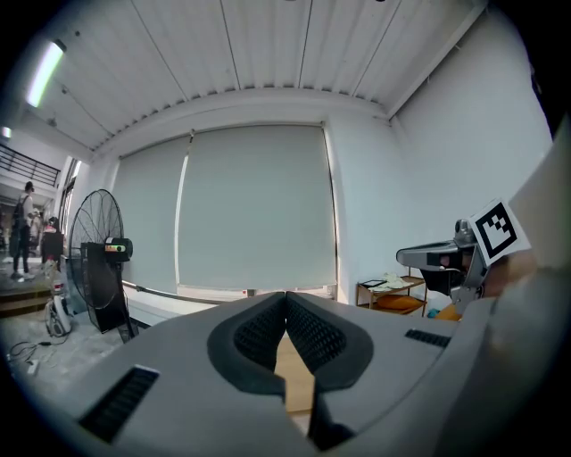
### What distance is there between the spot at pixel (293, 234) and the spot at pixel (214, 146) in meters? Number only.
1.57

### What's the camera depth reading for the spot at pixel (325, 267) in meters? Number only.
1.45

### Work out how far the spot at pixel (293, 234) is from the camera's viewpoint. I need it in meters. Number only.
1.48

